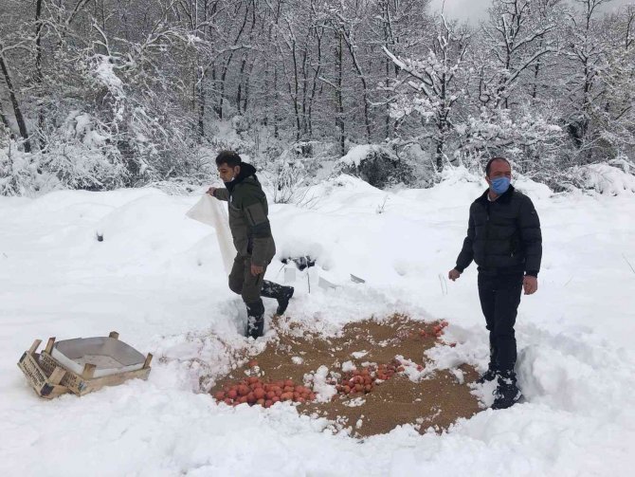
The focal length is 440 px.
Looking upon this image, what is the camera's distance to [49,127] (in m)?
13.3

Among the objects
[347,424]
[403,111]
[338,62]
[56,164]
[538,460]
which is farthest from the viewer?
[338,62]

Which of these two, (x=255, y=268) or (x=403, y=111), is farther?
(x=403, y=111)

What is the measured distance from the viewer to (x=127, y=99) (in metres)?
13.2

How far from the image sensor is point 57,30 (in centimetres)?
1277

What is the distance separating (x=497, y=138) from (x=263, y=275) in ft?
39.1

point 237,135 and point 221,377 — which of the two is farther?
point 237,135

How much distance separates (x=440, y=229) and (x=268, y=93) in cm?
1831

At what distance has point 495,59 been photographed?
692 inches

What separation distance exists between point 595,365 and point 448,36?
47.9ft

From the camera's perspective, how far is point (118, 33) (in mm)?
18609

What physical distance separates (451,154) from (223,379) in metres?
14.1

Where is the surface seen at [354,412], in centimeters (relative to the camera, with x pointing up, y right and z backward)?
(-122, 26, -312)

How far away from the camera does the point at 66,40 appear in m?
14.2

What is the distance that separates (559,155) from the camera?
17125mm

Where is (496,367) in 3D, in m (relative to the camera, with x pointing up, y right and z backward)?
(-0.97, 1.35, -3.36)

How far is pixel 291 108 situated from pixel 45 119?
1181 centimetres

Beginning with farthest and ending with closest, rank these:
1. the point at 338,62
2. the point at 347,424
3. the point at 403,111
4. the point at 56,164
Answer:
1. the point at 338,62
2. the point at 403,111
3. the point at 56,164
4. the point at 347,424

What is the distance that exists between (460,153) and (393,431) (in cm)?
1244

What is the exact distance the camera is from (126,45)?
16.5m

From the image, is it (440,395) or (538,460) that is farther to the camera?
(440,395)

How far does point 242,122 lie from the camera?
2312cm

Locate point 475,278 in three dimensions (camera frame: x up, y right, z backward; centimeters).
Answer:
(-50, 197, -556)
